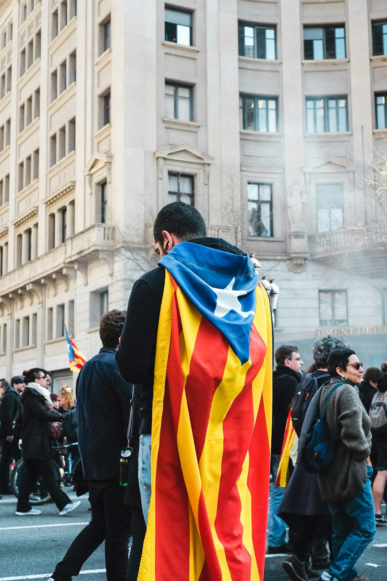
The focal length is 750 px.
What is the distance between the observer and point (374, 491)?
912cm

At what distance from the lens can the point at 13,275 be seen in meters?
34.9

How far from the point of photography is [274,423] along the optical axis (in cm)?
785

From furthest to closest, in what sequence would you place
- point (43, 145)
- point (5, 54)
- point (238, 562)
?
point (5, 54)
point (43, 145)
point (238, 562)

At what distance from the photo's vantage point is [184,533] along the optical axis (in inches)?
110

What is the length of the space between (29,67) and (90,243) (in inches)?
533

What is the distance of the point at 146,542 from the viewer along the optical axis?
9.14 ft

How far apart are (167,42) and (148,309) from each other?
83.8 feet

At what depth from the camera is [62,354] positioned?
29.5 m

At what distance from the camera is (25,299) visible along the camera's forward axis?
113 feet

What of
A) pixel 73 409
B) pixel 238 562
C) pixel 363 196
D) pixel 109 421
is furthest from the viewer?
pixel 363 196

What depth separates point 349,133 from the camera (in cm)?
2806

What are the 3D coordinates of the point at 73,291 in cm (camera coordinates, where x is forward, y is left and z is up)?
(2919, 468, -4)

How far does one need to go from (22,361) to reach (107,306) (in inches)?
368

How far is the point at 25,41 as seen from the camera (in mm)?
36594

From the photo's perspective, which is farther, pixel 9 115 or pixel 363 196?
pixel 9 115

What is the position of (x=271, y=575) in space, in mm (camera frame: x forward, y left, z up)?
(6148, -639, -2345)

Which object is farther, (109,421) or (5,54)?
(5,54)

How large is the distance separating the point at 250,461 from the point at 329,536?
3.42 meters

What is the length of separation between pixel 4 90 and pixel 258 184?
61.4ft

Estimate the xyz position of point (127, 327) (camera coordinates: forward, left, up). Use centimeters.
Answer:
(298, 26, -15)

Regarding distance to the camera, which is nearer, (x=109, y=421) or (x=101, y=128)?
(x=109, y=421)

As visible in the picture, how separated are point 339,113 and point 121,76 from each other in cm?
847
